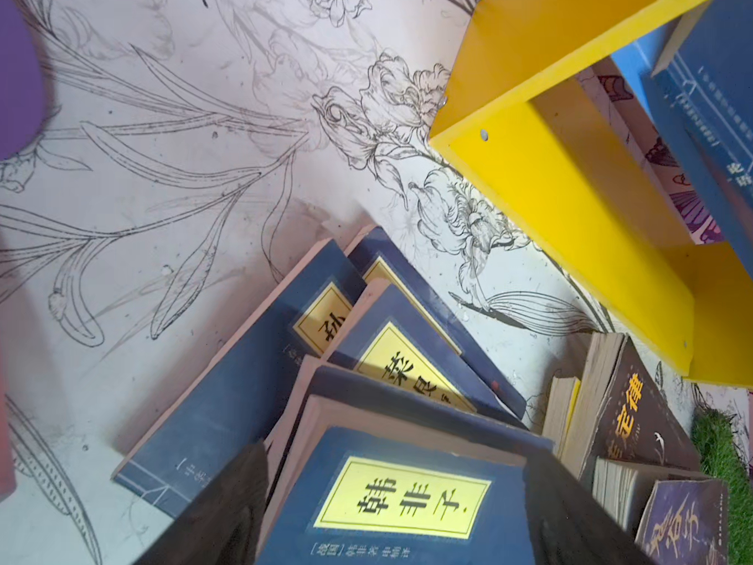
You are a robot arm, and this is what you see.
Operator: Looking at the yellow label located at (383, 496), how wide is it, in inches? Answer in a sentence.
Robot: The estimated width of the yellow label located at (383, 496) is 1.2 in.
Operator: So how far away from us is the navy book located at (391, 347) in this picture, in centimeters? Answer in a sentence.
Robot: Seen from the camera, the navy book located at (391, 347) lies at a depth of 19.8 cm.
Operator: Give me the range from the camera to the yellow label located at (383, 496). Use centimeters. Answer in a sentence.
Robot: The yellow label located at (383, 496) has a depth from the camera of 16.0 cm.
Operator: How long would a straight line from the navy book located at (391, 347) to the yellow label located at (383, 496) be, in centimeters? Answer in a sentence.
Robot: The distance from the navy book located at (391, 347) to the yellow label located at (383, 496) is 6.4 cm.
